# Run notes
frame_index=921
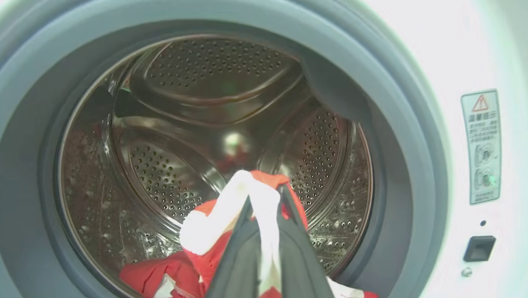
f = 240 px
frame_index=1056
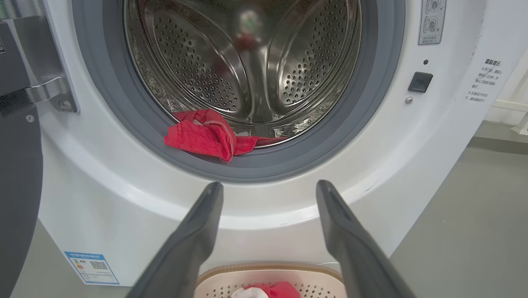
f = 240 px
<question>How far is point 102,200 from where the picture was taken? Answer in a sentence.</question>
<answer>The depth is 332 mm.</answer>
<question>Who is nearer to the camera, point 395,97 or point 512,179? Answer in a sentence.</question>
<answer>It's point 395,97.</answer>
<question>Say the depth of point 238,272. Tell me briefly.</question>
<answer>Approximately 404 mm.</answer>
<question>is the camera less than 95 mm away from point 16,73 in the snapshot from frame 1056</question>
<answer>No</answer>
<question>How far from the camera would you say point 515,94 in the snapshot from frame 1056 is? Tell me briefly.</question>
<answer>Roughly 1261 mm from the viewpoint.</answer>
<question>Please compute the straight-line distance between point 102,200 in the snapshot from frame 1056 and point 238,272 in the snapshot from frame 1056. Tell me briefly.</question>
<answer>Around 245 mm.</answer>
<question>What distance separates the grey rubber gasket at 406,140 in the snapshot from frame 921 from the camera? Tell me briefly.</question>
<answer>148 mm from the camera.</answer>
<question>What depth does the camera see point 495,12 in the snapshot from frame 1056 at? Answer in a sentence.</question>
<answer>The depth is 224 mm.</answer>
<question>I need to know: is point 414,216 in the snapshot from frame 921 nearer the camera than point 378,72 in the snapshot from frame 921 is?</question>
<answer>No</answer>
